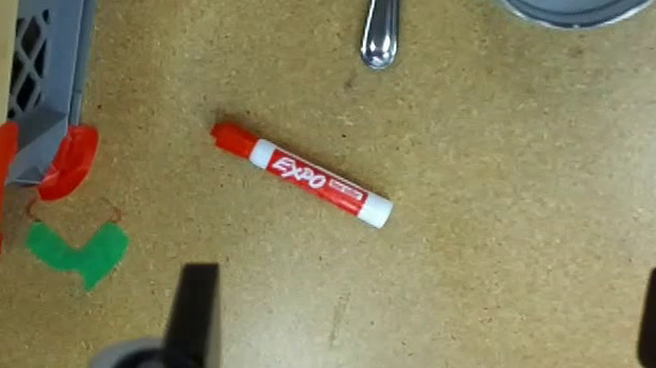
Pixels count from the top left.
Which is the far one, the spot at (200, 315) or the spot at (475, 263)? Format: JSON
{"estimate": "spot at (475, 263)"}
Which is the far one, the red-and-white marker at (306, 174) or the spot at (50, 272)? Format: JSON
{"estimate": "spot at (50, 272)"}
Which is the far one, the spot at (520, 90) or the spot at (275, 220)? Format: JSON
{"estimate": "spot at (275, 220)"}
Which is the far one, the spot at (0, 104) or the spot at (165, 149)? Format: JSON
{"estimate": "spot at (165, 149)"}
